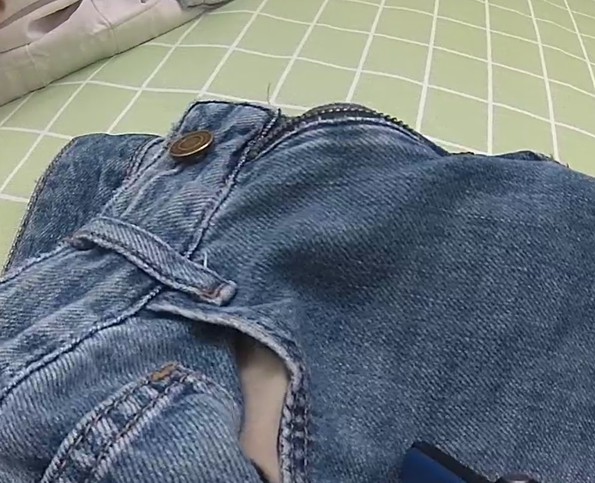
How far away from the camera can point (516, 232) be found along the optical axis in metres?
0.154

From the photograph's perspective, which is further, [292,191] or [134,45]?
[134,45]

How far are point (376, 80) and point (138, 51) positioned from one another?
146 mm

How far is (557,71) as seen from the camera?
30.4 centimetres

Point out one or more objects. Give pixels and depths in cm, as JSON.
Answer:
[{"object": "green checked mat", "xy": [475, 32], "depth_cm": 32.4}]

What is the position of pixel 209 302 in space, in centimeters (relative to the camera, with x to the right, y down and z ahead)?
(-2.3, 1.6, 13.6)

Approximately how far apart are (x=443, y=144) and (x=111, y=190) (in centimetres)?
15.8

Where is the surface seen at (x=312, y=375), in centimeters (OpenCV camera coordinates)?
(0.4, 3.6, 13.7)

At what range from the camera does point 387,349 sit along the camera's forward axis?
0.144 m

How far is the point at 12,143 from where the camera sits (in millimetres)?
254

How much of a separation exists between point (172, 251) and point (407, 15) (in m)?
0.271

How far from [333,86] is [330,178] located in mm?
133

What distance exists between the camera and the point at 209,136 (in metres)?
0.179

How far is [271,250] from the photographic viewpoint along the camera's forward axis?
149mm

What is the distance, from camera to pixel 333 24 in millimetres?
320

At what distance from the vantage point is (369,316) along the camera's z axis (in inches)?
5.81

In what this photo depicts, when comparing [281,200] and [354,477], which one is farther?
[281,200]

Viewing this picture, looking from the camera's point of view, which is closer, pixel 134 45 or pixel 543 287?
pixel 543 287
